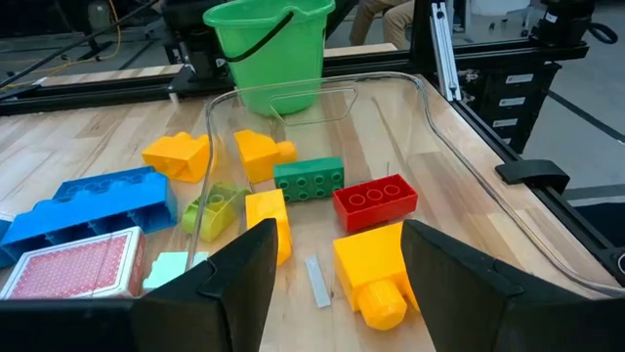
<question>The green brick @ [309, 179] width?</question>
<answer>Probably around 0.037 m.</answer>
